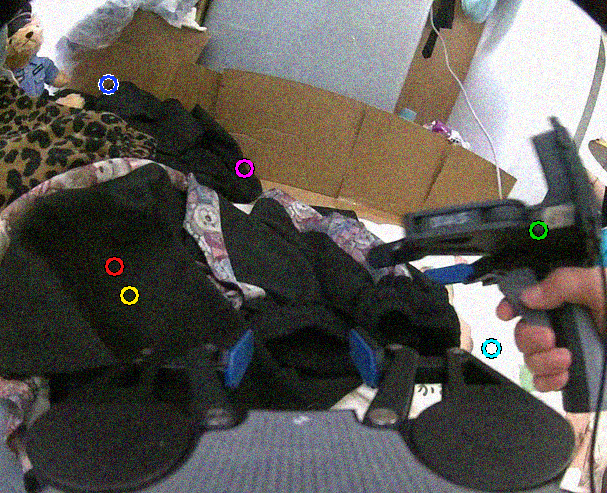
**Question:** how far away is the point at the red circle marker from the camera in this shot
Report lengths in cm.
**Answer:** 14.9

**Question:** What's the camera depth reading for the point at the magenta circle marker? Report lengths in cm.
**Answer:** 50.5

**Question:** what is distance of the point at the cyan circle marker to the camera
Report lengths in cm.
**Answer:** 34.2

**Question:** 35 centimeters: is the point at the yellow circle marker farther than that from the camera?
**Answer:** no

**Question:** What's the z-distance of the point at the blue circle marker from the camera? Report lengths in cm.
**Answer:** 37.0

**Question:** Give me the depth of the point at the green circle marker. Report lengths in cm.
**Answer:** 11.8

